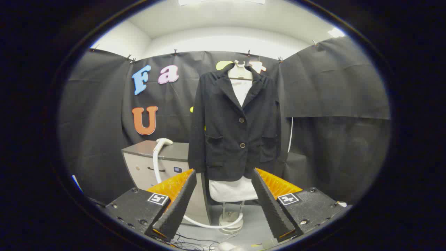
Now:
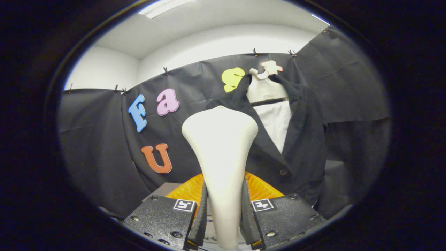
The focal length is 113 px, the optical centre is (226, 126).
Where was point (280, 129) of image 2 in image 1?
[243, 93]
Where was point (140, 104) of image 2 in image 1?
[145, 72]
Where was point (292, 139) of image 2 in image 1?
[249, 99]
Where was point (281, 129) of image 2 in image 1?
[243, 93]
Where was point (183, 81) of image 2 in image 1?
[186, 62]
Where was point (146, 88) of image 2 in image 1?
[154, 61]
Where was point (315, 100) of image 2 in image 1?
[274, 85]
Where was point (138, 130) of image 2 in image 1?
[136, 93]
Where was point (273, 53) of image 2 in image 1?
[264, 57]
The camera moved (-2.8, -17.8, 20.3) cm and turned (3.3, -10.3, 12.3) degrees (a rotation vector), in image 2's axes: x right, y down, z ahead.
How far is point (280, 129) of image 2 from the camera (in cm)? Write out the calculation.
Same point in image 1: (243, 93)
Lens distortion: too large to triangulate
Depth ≈ 29.8 cm
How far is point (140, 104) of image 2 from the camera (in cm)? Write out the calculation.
Same point in image 1: (145, 72)
Lens distortion: too large to triangulate
Depth ≈ 73.0 cm
